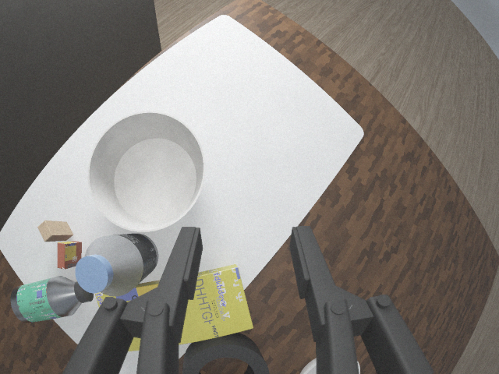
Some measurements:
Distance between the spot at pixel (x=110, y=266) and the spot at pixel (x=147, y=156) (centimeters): 19.0
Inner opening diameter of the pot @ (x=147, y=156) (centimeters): 13.7
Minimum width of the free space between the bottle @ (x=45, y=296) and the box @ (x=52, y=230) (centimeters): 4.8
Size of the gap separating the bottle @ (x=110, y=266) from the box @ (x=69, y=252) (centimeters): 5.7
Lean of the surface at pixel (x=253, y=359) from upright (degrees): 90
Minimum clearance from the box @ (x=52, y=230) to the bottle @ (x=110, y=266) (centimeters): 7.3
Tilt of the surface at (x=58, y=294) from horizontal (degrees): 32
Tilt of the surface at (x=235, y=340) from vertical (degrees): 0
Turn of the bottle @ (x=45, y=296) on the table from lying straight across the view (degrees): 19
